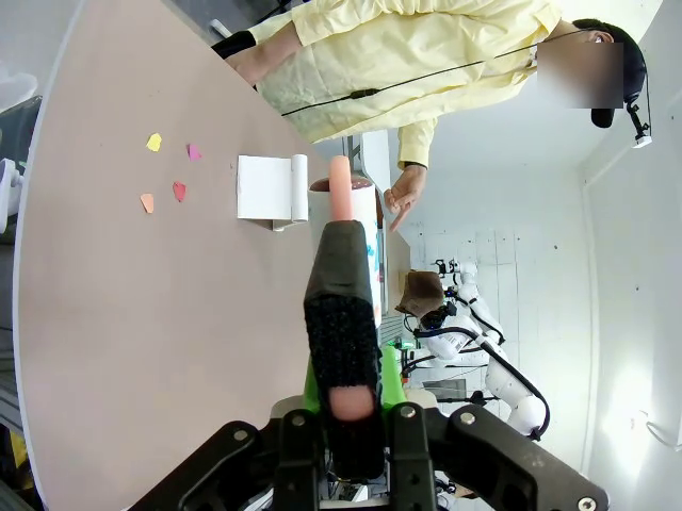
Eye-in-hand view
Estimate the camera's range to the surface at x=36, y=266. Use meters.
0.25 m
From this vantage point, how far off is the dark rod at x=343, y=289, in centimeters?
10 cm
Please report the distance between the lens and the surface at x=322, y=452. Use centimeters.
10 cm
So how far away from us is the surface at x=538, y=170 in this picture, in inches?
142 in
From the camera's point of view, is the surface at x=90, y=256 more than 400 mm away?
no
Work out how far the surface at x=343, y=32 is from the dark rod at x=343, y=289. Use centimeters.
83 cm
